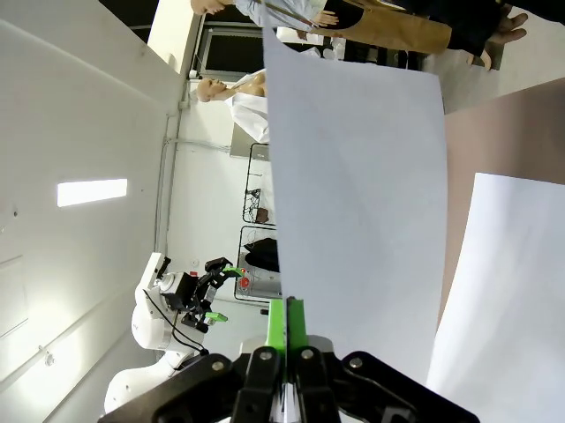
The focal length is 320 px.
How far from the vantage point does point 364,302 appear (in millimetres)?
166

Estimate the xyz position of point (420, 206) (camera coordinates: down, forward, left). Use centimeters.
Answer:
(-0.8, 16.6, -7.5)

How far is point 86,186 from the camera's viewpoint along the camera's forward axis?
7.670 ft

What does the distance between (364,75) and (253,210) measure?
4273 mm

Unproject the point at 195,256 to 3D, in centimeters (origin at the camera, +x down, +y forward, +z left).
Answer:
(51.2, 449.9, 130.1)

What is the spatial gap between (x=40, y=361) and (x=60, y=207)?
3.892 feet

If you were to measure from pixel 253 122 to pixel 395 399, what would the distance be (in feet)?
6.61

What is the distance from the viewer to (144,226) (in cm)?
375.5

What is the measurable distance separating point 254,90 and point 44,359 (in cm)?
248.1

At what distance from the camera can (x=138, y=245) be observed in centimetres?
360.6

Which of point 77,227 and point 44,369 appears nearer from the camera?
point 44,369

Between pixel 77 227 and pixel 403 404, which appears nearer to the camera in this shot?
pixel 403 404

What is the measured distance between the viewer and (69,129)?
1944 millimetres

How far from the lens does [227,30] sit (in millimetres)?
4033

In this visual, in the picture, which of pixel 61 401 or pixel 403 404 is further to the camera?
pixel 61 401

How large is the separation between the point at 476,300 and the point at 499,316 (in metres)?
0.04

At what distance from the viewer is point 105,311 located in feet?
9.14

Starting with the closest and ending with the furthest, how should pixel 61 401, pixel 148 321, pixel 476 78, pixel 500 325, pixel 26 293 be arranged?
pixel 500 325 → pixel 148 321 → pixel 476 78 → pixel 26 293 → pixel 61 401

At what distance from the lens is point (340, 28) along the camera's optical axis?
4.515 feet

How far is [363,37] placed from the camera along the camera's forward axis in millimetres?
1411

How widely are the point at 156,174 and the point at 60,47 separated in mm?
2491

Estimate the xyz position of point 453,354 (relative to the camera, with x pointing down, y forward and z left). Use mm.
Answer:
(134, 270, -169)

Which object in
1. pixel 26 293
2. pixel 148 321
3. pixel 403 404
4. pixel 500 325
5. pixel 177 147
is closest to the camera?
pixel 403 404
